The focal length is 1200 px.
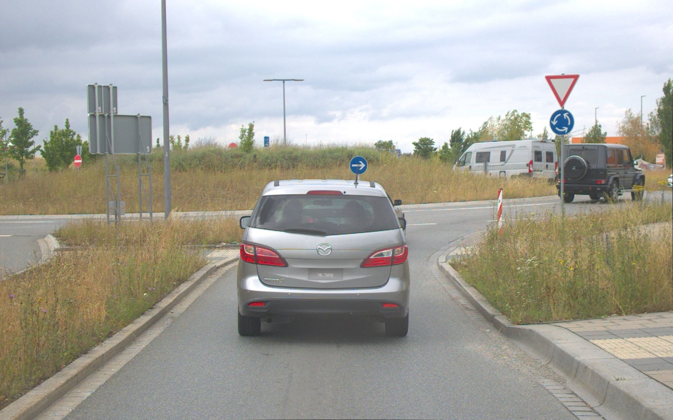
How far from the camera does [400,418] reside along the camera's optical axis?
813 cm

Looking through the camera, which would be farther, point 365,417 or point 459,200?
point 459,200

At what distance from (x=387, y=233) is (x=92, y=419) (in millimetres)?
4245

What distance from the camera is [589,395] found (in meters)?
8.92

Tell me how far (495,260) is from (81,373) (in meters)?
7.16

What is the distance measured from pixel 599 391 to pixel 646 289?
4.18m

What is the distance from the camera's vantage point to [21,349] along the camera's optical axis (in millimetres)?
9189

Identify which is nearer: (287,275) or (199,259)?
(287,275)

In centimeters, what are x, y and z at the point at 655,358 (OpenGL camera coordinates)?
(250, -118, -935)

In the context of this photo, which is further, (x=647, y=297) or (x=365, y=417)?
(x=647, y=297)

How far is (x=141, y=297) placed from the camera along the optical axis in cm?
1391

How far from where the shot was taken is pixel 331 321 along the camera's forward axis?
1201cm

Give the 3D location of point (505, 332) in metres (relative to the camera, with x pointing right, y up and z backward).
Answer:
(1.84, -1.36, -12.90)

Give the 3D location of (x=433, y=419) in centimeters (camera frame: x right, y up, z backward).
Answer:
(66, -142, -801)

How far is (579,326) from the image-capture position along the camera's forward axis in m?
11.9

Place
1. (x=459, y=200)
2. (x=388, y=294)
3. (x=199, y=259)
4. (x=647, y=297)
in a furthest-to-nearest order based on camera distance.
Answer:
(x=459, y=200) → (x=199, y=259) → (x=647, y=297) → (x=388, y=294)

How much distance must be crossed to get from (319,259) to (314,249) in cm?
11

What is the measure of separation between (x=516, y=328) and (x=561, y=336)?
4.79ft

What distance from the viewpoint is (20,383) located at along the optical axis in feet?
28.0

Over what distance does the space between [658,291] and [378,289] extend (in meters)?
3.31

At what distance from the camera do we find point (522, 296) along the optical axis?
13051 mm

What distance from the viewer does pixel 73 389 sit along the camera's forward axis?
8.80 m

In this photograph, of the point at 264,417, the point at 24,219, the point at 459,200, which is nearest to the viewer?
the point at 264,417
